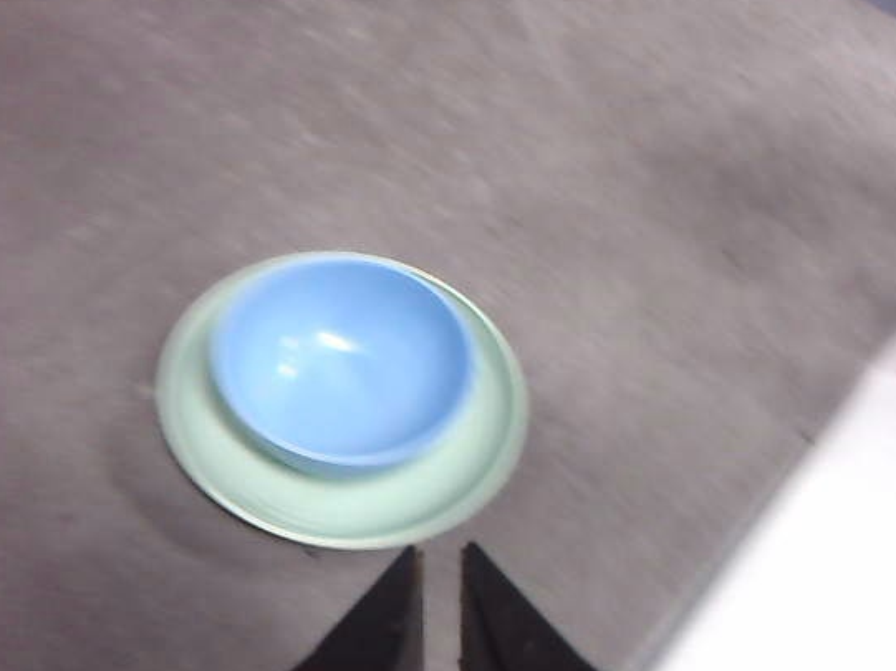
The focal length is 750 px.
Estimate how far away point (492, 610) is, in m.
0.10
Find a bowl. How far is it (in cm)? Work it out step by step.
Position in the image: (343, 360)
Endpoints: (259, 278), (428, 447)
Apparent size = √((428 - 259)² + (447 - 278)²) = 239 px
Real size ≈ 13.7 cm
Distance from the camera = focal length × real size / apparent size = 750 × 13.7 / 239 = 43.0 cm
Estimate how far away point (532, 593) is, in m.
0.40
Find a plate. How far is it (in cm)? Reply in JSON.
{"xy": [399, 506], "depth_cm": 40.8}
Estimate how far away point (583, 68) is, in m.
0.70
